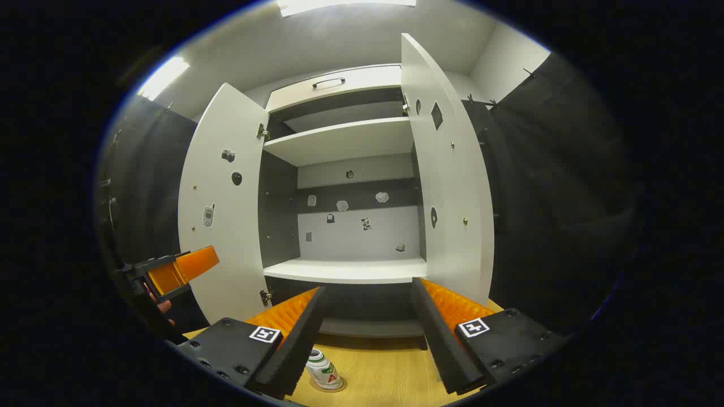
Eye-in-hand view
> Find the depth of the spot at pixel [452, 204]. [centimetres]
Approx. 22.6 cm
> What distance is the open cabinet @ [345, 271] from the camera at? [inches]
Approx. 19.7 in
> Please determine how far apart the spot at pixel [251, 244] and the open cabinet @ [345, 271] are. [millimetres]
Approx. 286 mm
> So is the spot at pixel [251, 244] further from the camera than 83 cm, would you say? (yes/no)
No
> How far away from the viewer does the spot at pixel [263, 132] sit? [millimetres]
Approx. 463 mm
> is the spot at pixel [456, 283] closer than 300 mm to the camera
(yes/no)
Yes
